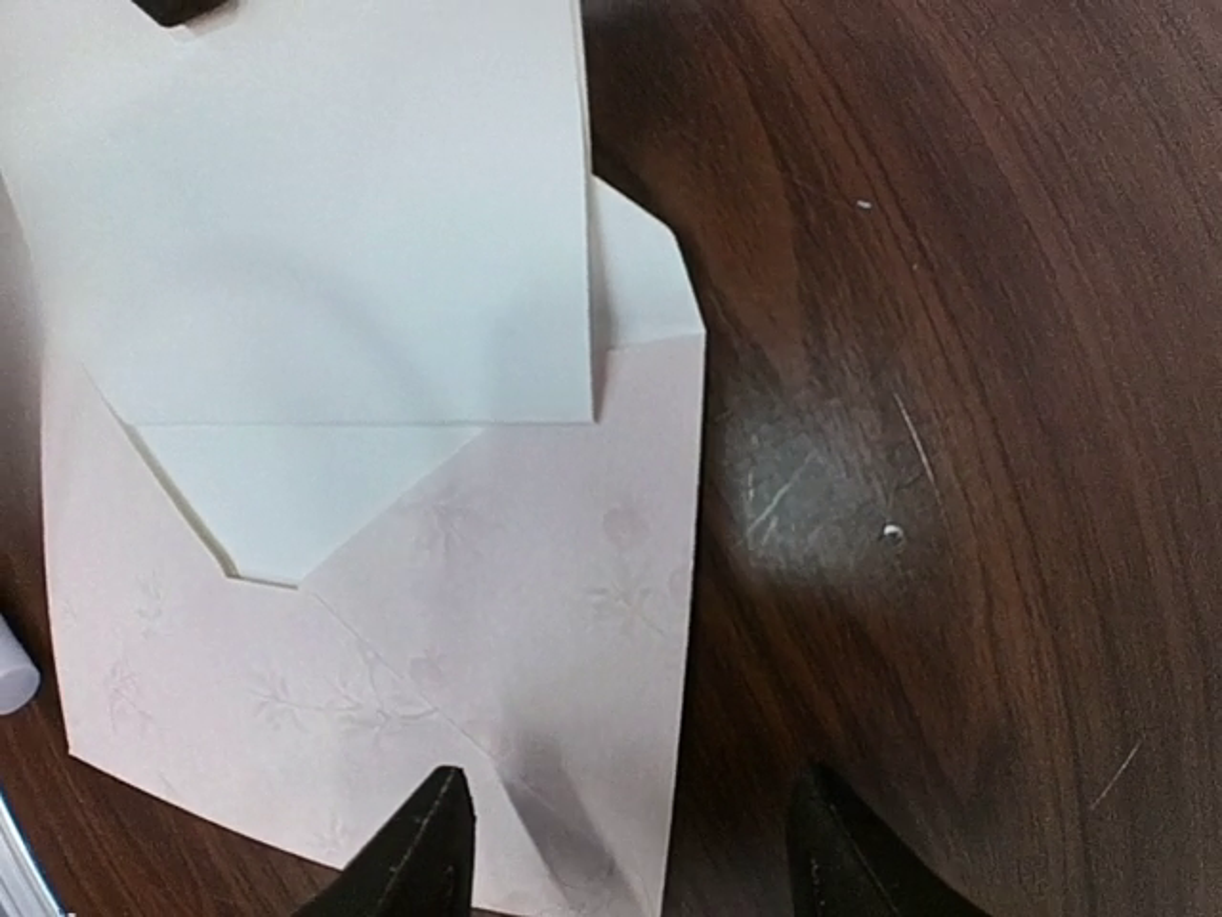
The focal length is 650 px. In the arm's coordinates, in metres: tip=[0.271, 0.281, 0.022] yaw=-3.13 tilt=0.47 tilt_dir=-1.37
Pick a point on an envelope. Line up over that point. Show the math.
Envelope: pixel (493, 629)
Where the gripper would land: (637, 770)
Error right in the picture ≈ -0.024 m
Error up in the picture ≈ 0.025 m
Picture right, in the arm's axes = (cos(yaw), sin(yaw)) = (cos(-3.13), sin(-3.13)) = (-1.000, -0.012)
Picture up, in the arm's axes = (-sin(yaw), cos(yaw)) = (0.012, -1.000)
Move = error right × picture right + error up × picture up = -0.024 × (-1.000, -0.012) + 0.025 × (0.012, -1.000) = (0.024, -0.025) m
New position = tip + move = (0.271, 0.281) + (0.024, -0.025) = (0.295, 0.256) m
Length of the move = √(0.024² + (-0.025)²) = 0.035 m
Lined up before moving (within 0.02 m)? 0.035 ≥ 0.02, so no
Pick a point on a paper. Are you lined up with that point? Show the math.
Paper: pixel (302, 211)
Where the gripper would land: (637, 770)
Error right in the picture ≈ -0.054 m
Error up in the picture ≈ 0.097 m
Picture right, in the arm's axes = (cos(yaw), sin(yaw)) = (cos(-3.13), sin(-3.13)) = (-1.000, -0.012)
Picture up, in the arm's axes = (-sin(yaw), cos(yaw)) = (0.012, -1.000)
Move = error right × picture right + error up × picture up = -0.054 × (-1.000, -0.012) + 0.097 × (0.012, -1.000) = (0.055, -0.096) m
New position = tip + move = (0.271, 0.281) + (0.055, -0.096) = (0.326, 0.185) m
Length of the move = √(0.055² + (-0.096)²) = 0.111 m
Lined up (within 0.02 m)? 0.111 ≥ 0.02, so no
